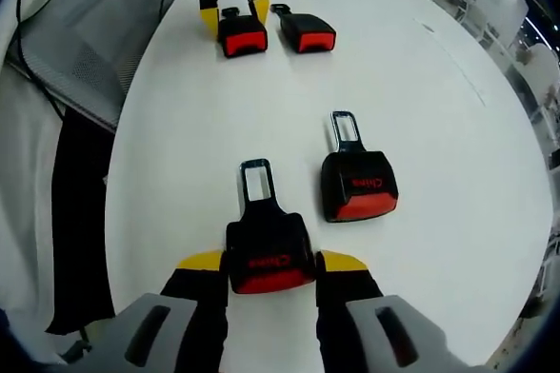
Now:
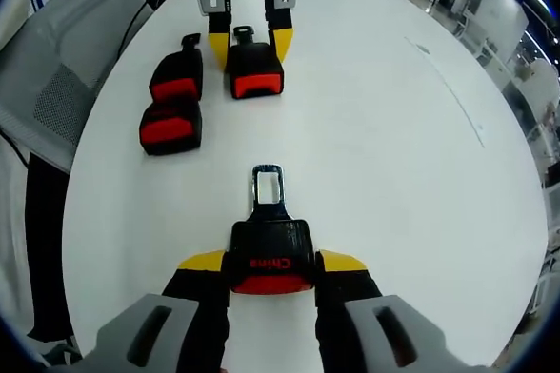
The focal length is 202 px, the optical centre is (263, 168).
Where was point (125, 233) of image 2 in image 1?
[195, 160]
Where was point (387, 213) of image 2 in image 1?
[415, 139]
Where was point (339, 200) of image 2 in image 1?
[380, 125]
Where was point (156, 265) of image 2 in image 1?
[234, 183]
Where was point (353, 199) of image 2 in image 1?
[389, 126]
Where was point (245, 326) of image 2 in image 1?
[327, 231]
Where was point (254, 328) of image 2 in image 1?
[336, 232]
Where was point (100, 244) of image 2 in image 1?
[163, 177]
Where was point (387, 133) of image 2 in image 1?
[403, 85]
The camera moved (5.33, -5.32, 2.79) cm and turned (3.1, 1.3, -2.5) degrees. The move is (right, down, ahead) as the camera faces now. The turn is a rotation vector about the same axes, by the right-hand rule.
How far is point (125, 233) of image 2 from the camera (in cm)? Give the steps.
In image 1: (195, 160)
Lens distortion: too large to triangulate
Depth ≈ 13.0 cm
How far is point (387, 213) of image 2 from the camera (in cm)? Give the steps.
In image 1: (415, 139)
Lens distortion: too large to triangulate
Depth ≈ 14.6 cm
